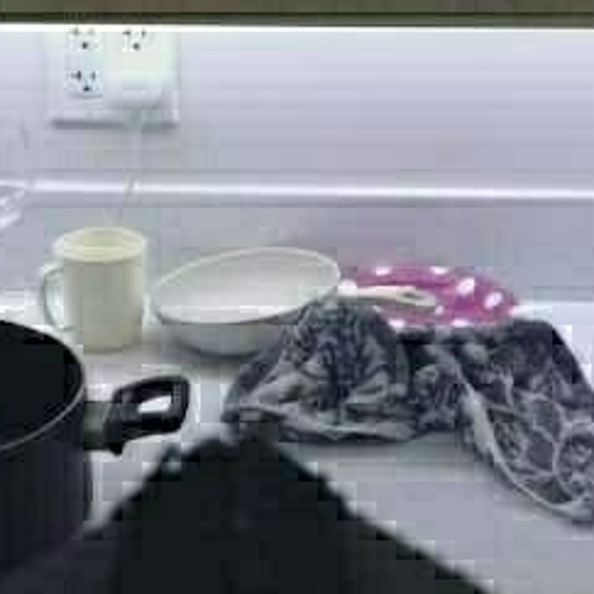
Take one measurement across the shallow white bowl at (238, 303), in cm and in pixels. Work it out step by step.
True size ≈ 15.1 cm
Edges: (160, 323), (338, 278)
Size in pixels = √((338 − 160)² + (323 − 278)²) = 184 px
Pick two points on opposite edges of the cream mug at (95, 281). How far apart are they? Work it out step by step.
True size ≈ 10.2 cm
Edges: (95, 226), (95, 350)
Size in pixels = 350 − 226 = 124 px
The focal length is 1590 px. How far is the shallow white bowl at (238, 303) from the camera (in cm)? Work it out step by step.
Depth = focal length × true size / size in pixels = 1590 × 15.1 / 184 = 130.5 cm
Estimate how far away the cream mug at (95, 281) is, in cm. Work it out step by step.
Depth = focal length × true size / size in pixels = 1590 × 10.2 / 124 = 130.8 cm
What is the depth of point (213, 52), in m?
1.289
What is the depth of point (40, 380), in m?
1.079
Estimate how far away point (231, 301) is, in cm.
130.7
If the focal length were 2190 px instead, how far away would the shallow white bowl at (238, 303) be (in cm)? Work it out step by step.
Depth = focal length × true size / size in pixels = 2190 × 15.1 / 184 = 179.7 cm
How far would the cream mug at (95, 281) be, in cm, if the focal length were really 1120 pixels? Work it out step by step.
Depth = focal length × true size / size in pixels = 1120 × 10.2 / 124 = 92.1 cm
